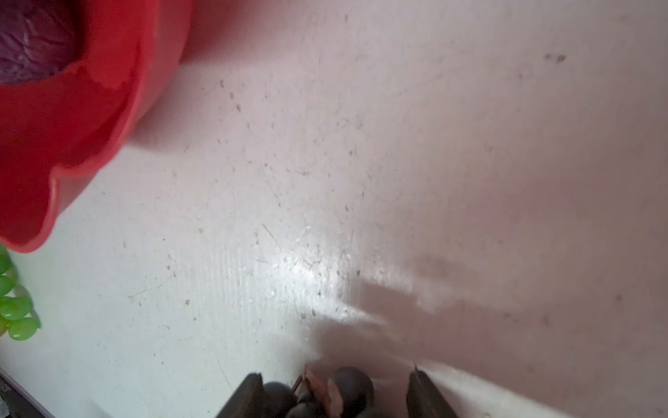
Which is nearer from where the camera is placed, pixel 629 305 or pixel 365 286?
pixel 629 305

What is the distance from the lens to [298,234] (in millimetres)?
119

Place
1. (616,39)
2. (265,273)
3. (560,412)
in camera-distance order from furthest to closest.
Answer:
(265,273) > (560,412) > (616,39)

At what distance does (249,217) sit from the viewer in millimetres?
127

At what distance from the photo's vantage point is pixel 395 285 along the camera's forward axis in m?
0.106

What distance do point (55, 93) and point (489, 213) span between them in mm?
215

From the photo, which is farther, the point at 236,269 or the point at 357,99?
the point at 236,269

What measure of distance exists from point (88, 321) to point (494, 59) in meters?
0.295

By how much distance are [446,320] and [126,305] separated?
0.195 meters

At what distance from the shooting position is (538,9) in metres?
0.073

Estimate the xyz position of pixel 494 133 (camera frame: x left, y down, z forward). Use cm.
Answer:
(-4.4, -1.9, 8.2)

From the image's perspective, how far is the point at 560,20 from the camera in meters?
0.071

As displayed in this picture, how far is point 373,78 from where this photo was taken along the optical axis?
92mm

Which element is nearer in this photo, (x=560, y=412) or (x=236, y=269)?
(x=560, y=412)

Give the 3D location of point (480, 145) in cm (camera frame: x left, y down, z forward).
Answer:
(-4.2, -1.7, 8.4)

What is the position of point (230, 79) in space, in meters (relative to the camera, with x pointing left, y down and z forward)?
(0.038, -0.044, 0.112)

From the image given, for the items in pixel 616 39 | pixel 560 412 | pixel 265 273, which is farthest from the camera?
pixel 265 273

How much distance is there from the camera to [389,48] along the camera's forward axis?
0.289 feet

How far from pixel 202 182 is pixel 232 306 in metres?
0.058

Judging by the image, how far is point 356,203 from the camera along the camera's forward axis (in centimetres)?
10.5

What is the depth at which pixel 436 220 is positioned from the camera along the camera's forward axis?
9.4cm

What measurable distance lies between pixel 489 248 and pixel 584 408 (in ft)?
0.177

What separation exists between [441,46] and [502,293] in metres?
0.071
